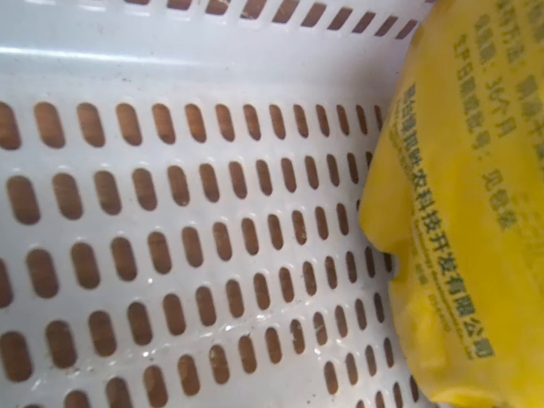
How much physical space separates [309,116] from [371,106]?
0.100 ft

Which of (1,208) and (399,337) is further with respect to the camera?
(399,337)

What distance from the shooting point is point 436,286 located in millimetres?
125

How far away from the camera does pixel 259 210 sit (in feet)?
0.455

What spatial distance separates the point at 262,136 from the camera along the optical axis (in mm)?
145

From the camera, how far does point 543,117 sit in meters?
0.103

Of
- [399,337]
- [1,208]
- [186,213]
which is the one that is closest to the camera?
[1,208]

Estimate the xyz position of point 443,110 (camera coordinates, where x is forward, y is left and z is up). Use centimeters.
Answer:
(12.4, -4.6, 2.2)

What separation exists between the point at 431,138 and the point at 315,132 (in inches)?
1.71

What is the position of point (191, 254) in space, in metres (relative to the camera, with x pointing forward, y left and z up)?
(0.123, 0.022, -0.014)

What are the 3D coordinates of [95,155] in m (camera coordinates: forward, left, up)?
(0.115, 0.045, 0.010)

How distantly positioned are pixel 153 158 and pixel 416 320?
0.296ft

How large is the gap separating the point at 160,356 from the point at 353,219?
8.2 cm

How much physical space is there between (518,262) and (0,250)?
120 millimetres

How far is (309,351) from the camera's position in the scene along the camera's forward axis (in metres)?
0.137

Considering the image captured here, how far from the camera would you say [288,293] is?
13.7 centimetres

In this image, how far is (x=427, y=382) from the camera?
13.5cm

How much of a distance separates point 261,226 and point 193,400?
0.052m

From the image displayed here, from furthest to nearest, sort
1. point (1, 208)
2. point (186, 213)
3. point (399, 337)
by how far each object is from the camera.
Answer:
point (399, 337) > point (186, 213) > point (1, 208)

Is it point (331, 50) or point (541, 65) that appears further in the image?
point (331, 50)

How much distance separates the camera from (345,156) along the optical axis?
6.43 inches

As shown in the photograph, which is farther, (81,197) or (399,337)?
(399,337)

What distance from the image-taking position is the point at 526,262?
0.104 m
